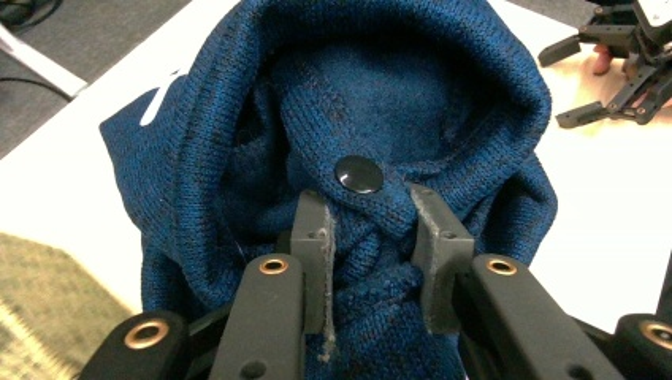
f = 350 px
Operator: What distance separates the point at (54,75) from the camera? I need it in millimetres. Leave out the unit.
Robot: 1250
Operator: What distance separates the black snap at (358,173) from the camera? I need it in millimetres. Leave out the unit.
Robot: 91
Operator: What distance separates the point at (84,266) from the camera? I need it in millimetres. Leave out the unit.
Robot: 305
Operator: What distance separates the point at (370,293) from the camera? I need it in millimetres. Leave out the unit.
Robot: 86
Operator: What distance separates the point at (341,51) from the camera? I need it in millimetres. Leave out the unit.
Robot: 97
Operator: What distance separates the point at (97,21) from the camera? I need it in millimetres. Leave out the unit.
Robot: 1396
